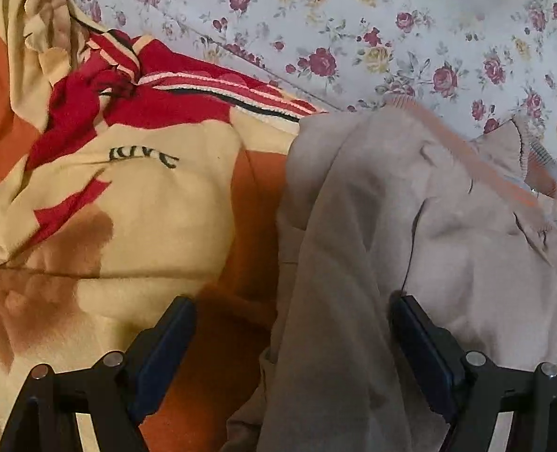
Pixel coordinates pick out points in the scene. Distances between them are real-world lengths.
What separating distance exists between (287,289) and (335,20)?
0.215 m

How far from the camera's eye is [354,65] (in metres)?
0.211

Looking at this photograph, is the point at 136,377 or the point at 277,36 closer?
the point at 136,377

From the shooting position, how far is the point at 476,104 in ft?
0.664

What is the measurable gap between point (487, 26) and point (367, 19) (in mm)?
125

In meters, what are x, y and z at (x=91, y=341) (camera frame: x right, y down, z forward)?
(-0.088, 0.054, 0.106)

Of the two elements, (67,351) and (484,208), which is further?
(484,208)

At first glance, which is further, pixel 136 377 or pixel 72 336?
pixel 72 336

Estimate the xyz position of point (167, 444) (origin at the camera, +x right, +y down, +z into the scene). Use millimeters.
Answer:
(-50, 96, 93)

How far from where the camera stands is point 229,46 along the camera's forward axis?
219mm

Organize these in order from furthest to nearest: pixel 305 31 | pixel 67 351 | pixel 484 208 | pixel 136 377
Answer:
pixel 305 31 → pixel 484 208 → pixel 67 351 → pixel 136 377

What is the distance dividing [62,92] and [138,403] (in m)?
0.262

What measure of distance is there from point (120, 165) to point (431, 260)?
18.2 centimetres

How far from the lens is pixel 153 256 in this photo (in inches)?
5.34

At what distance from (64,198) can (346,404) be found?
18.3 cm

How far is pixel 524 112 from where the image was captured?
191 millimetres

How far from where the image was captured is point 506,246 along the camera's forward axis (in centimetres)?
11.8

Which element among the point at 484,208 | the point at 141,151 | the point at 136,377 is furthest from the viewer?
the point at 141,151

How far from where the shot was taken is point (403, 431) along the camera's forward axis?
75mm

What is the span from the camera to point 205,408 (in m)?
0.106

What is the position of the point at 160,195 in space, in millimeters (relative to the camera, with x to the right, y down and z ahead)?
(-67, -17, 154)

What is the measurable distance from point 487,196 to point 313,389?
145 millimetres

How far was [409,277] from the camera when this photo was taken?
4.24 inches
